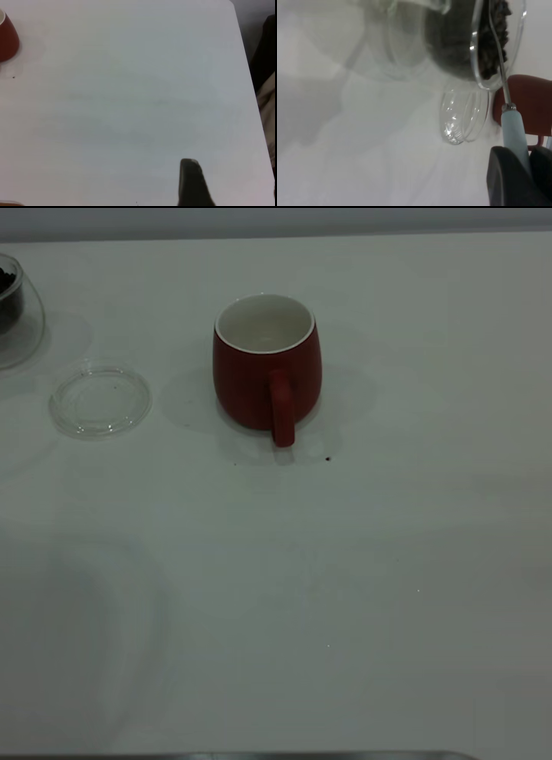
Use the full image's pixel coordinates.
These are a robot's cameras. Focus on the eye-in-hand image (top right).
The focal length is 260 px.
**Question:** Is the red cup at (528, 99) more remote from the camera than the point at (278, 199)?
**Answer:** Yes

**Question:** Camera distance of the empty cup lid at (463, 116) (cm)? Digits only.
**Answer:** 34.9

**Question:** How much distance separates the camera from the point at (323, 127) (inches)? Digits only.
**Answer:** 7.1

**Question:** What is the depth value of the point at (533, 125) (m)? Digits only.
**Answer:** 0.382

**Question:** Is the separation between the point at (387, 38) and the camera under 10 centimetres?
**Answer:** No

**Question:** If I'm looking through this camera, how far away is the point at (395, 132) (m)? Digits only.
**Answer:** 0.242

